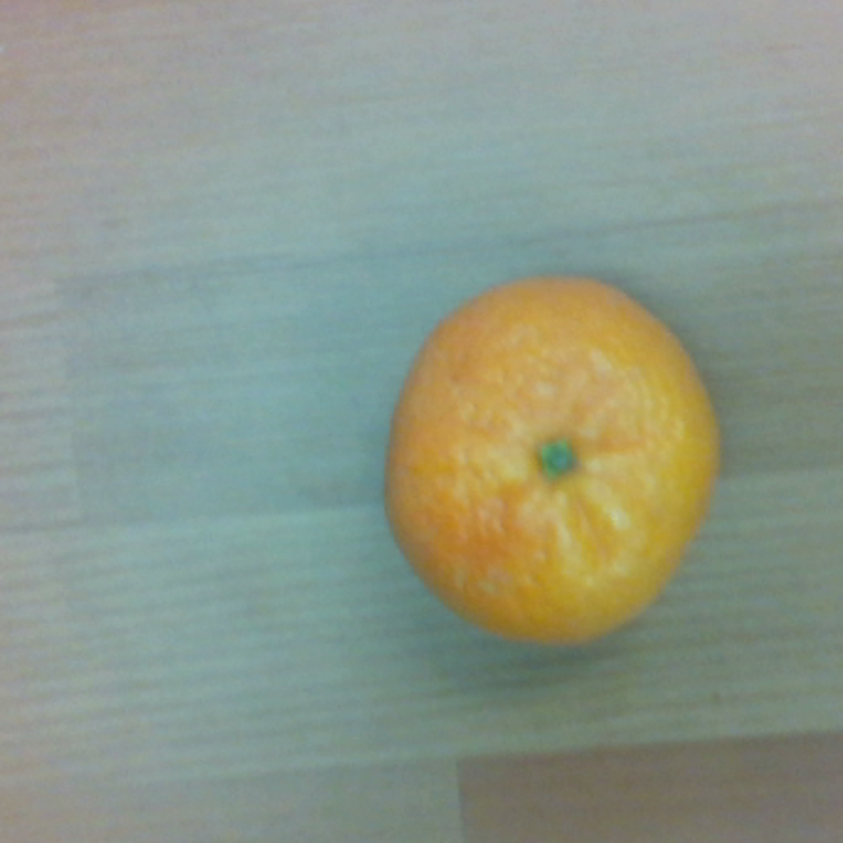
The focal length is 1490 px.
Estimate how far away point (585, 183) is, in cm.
26.2
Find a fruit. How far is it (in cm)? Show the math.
Location: (550, 467)
Edge pixels: (469, 619), (628, 299)
Size in the image = √((628 − 469)² + (619 − 299)²) = 357 px
Actual size ≈ 5.6 cm
Depth = focal length × actual size / size in the image = 1490 × 5.6 / 357 = 23.4 cm
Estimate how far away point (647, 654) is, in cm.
26.1
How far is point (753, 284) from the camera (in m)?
0.261
